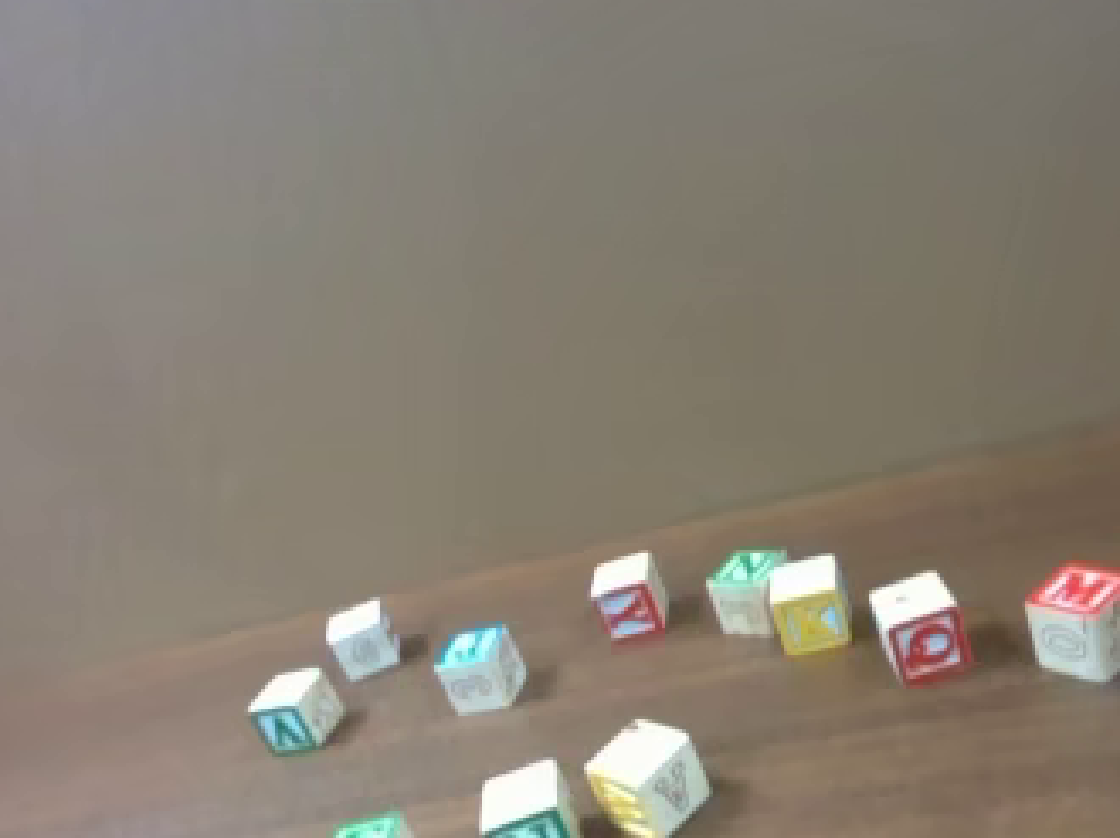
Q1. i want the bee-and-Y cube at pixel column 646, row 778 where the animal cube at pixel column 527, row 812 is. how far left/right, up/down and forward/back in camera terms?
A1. Left: 0.043 metres; down: 0.013 metres; forward: 0.001 metres.

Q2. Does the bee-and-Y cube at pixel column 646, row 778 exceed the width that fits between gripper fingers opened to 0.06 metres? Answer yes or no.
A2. No.

